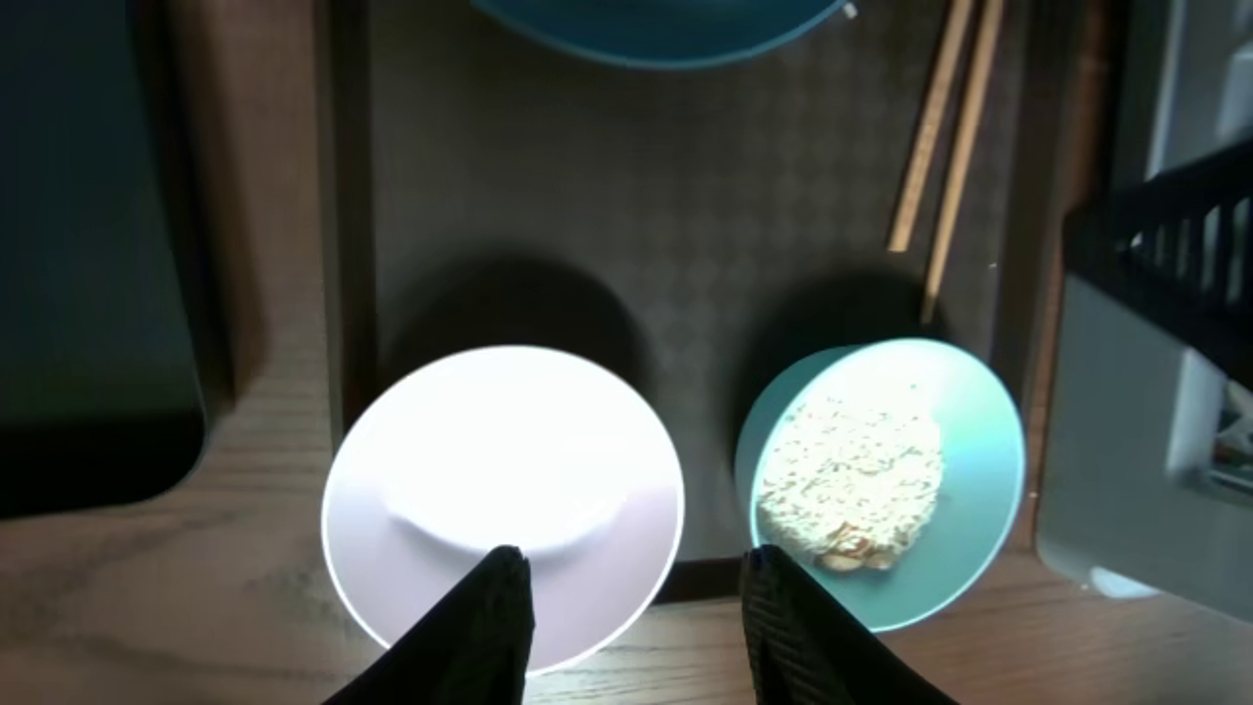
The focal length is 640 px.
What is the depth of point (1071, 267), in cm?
14.4
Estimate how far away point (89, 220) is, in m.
0.21
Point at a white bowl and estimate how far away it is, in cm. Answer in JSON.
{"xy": [506, 498], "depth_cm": 25.8}
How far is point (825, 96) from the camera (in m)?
0.26
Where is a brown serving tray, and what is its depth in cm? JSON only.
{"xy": [684, 216], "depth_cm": 25.5}
